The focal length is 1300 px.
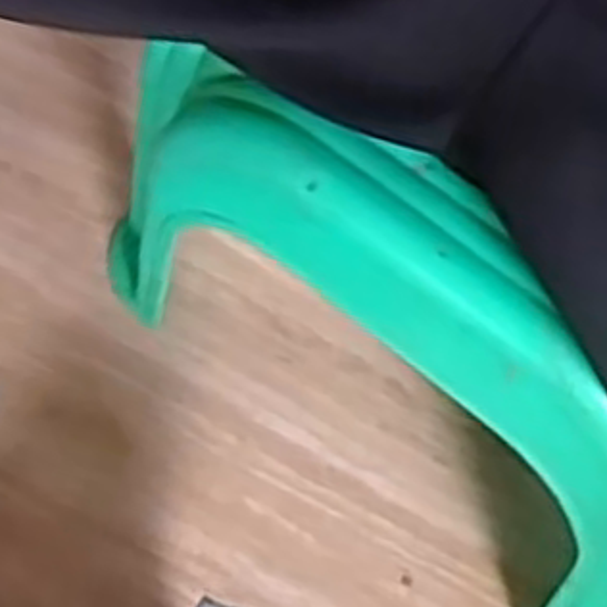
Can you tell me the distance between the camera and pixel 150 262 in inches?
24.66

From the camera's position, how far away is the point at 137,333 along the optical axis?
677 millimetres

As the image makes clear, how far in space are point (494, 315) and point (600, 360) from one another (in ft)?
0.129

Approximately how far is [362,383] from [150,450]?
0.115 meters

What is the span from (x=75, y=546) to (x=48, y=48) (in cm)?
30.2

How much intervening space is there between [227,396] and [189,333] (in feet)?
0.136

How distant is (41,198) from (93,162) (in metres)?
0.036

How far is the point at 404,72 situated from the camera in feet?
1.417

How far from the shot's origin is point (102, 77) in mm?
748

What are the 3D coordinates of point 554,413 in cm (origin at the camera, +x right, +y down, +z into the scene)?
(8.8, 3.9, 46.7)

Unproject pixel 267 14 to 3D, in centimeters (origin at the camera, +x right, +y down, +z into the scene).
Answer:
(-1.2, -9.7, 43.4)

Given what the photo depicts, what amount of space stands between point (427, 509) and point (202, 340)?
0.144 m

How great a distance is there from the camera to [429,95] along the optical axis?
1.422 ft

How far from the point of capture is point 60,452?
25.42 inches

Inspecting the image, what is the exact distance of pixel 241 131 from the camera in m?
0.500

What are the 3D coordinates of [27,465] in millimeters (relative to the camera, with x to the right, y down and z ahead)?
(-138, 82, 640)

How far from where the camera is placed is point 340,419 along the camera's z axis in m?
0.670

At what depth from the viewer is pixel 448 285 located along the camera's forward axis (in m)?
0.469
